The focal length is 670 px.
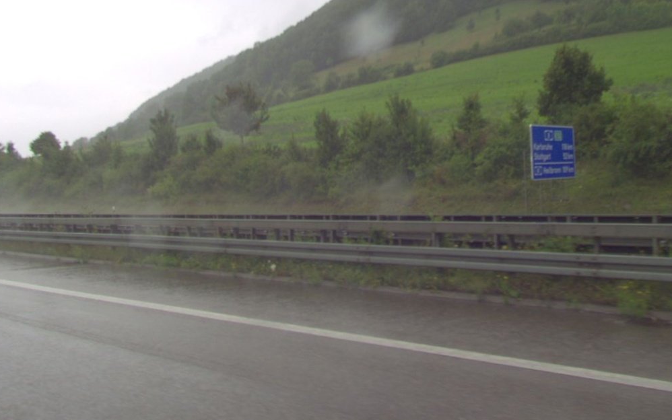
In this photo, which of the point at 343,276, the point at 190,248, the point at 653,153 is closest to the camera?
the point at 343,276

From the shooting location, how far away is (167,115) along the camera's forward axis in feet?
239

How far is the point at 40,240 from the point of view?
20539 mm

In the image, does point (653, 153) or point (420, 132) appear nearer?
point (653, 153)

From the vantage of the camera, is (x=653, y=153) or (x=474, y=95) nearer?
(x=653, y=153)

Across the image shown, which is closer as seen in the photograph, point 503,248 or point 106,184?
point 503,248

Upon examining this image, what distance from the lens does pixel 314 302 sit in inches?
503

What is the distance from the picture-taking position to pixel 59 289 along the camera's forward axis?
1238cm

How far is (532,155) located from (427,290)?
93.7 ft

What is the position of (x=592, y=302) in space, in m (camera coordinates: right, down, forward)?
(3.53, 1.24, 9.33)

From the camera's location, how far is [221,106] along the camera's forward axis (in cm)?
6268

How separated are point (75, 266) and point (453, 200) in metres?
23.2

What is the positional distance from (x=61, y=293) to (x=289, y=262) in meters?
4.32

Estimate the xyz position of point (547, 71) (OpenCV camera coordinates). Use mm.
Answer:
(12280, -7859, 39061)

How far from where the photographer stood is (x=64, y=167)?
7807 centimetres

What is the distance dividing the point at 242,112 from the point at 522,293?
52211 mm

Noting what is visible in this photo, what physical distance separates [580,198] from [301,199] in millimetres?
18800

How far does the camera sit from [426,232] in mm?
11321

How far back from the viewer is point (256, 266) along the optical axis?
1413 cm

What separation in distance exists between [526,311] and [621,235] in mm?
1778

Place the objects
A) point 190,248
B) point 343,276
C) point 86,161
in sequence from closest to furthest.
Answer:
point 343,276 → point 190,248 → point 86,161

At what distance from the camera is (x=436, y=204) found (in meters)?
37.8

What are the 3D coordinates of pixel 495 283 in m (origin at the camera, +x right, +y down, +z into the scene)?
(2.44, 1.10, 10.39)
